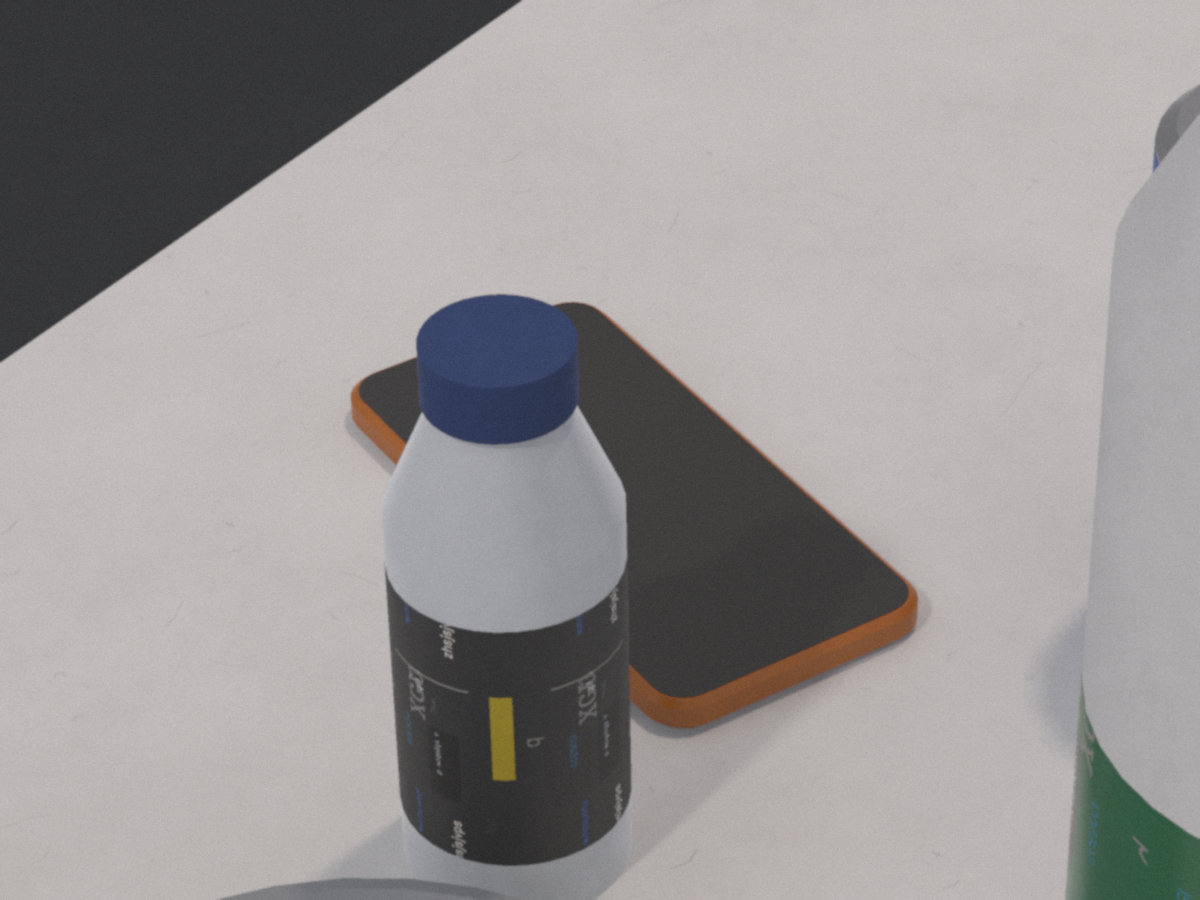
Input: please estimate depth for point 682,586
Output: 33.4 in.
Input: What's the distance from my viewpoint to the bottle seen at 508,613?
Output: 28.7 in.
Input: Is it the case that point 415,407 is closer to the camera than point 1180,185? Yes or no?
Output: No.
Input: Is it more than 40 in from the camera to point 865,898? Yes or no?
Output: No.
